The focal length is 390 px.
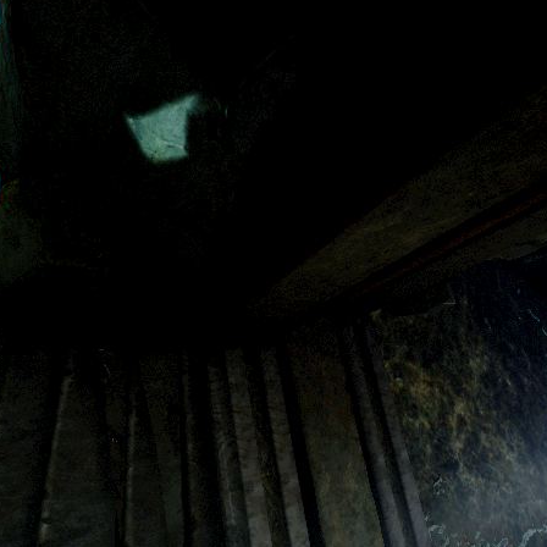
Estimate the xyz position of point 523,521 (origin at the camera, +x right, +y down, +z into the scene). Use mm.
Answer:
(2698, 2713, 4167)

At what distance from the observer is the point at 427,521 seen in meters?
3.49

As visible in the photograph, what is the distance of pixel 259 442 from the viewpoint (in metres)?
2.90

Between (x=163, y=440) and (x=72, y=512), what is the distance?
86 centimetres

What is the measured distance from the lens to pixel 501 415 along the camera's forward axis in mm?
4773

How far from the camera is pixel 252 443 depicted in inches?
111

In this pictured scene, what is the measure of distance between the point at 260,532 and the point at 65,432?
1760 millimetres

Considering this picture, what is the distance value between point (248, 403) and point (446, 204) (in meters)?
2.00

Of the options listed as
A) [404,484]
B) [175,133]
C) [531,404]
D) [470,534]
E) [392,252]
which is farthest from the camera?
[531,404]

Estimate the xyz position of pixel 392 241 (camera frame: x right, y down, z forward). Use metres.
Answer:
(0.57, -0.14, 1.97)

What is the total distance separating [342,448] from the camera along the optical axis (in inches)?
128

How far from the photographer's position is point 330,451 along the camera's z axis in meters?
3.16

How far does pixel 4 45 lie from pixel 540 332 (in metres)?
7.53

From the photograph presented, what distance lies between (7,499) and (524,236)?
436 centimetres

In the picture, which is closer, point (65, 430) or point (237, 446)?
point (237, 446)

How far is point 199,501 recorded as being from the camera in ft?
9.11

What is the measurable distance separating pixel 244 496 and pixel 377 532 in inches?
50.2

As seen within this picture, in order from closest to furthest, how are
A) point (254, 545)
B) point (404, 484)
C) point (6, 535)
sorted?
point (254, 545)
point (6, 535)
point (404, 484)

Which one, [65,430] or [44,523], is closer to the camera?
[44,523]

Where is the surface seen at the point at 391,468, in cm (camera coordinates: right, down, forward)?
(107, 180, 350)

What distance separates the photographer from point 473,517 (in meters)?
3.80

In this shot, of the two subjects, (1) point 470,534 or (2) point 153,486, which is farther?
(1) point 470,534

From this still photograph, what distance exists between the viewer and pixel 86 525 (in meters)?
2.78
